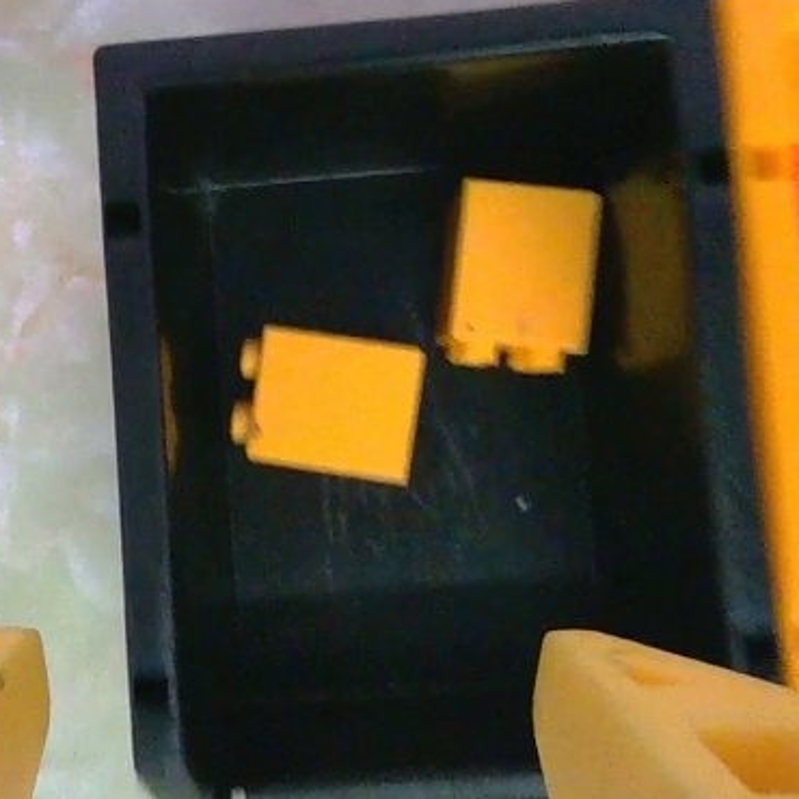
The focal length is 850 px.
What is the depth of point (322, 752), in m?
0.20
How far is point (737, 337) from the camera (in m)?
0.15
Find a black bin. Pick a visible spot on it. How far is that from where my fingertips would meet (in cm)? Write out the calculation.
Where the fingertips would meet: pixel (290, 618), depth ≈ 9.5 cm
Black bin: pixel (335, 633), depth ≈ 23.1 cm
Forward = object depth − fingertip depth = 23.1 − 9.5 = 13.6 cm
Right of the fingertips ≈ 1.4 cm
Down from the fingertips ≈ 4.7 cm
Total distance = √(forward² + right² + down²) = √(13.6² + 1.4² + 4.7²) = 14.5 cm
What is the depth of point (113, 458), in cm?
24.0
